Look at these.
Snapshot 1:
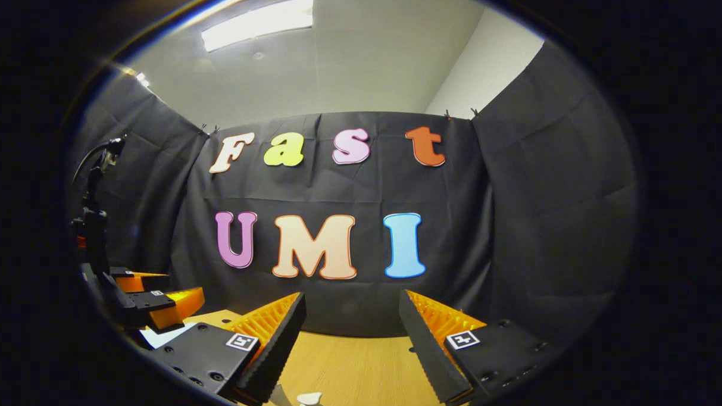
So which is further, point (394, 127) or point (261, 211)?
point (394, 127)
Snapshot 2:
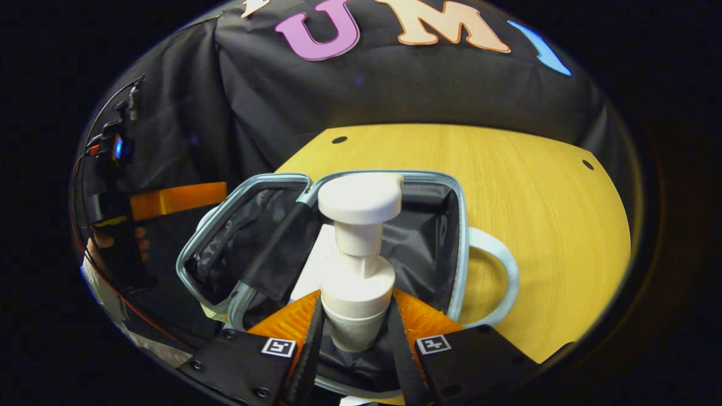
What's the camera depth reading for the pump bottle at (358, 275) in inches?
3.7
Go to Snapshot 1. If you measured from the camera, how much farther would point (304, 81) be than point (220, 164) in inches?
35.7
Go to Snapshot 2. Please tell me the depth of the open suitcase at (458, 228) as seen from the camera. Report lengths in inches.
7.6
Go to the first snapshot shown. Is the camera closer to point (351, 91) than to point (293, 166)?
No.
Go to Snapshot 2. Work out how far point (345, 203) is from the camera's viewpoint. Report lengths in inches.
2.9
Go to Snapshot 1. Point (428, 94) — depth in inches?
79.9
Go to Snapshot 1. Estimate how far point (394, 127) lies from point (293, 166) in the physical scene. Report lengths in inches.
24.1
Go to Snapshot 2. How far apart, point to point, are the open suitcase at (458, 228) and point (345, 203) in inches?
6.7
